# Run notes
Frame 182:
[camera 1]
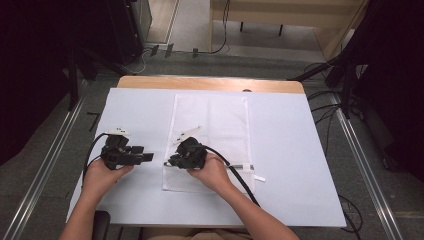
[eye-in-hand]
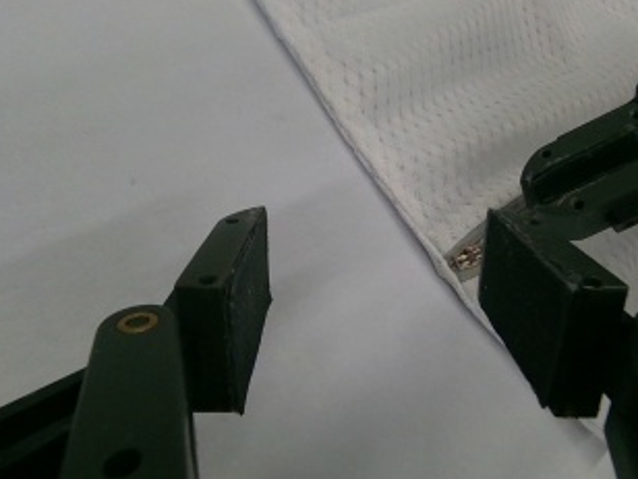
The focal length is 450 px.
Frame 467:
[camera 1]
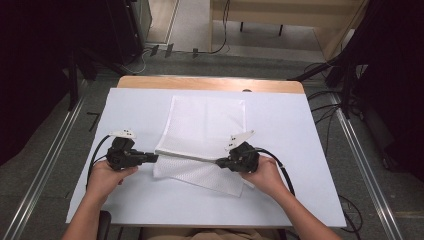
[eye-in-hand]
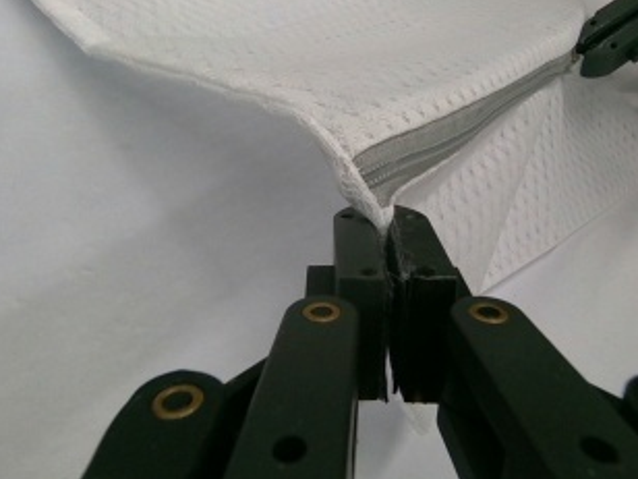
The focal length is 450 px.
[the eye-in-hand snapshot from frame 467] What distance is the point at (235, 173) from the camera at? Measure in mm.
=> That's 167 millimetres.
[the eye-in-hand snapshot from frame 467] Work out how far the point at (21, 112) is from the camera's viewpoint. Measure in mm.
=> The point at (21, 112) sits about 150 millimetres away.
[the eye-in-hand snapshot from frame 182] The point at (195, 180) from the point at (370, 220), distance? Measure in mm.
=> Around 62 millimetres.
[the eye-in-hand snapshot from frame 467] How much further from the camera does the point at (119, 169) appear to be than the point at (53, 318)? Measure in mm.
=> The point at (119, 169) is 24 millimetres farther back.
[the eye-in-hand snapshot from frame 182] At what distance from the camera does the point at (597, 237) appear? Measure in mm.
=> It's roughly 186 millimetres from the lens.
